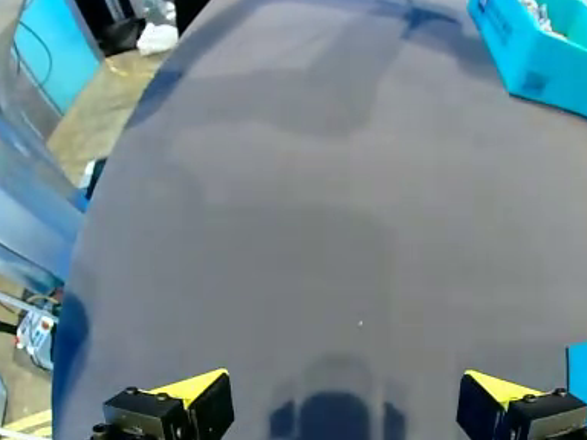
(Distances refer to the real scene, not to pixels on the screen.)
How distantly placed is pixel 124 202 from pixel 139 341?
195 mm

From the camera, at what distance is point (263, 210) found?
0.371 metres

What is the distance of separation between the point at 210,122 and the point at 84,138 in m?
1.846

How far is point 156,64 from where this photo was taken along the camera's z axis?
1.971 metres

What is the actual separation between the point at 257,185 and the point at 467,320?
0.924ft

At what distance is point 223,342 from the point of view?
0.307 metres

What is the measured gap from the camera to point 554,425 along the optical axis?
4.7 cm

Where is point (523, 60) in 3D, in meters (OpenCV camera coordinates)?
(0.341, -0.270, 0.365)

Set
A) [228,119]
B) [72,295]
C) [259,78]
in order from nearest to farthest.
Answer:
[72,295] → [228,119] → [259,78]

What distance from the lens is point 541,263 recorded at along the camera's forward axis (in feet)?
0.957

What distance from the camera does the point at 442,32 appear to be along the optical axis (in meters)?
0.520

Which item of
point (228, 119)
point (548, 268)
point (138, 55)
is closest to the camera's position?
point (548, 268)

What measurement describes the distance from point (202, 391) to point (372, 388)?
0.230 m

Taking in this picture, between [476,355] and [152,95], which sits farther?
[152,95]

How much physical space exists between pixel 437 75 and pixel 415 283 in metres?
0.355

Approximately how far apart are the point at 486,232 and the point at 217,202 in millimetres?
320

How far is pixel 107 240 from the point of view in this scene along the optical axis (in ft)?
1.271

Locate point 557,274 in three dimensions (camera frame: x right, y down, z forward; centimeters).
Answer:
(30.9, 5.6, 28.2)

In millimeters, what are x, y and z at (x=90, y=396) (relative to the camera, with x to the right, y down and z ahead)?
(-261, 199, 294)

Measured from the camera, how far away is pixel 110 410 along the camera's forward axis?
6.7cm

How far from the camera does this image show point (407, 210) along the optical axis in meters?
0.346

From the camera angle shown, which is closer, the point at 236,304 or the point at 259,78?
the point at 236,304

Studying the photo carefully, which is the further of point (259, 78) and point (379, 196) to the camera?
point (259, 78)
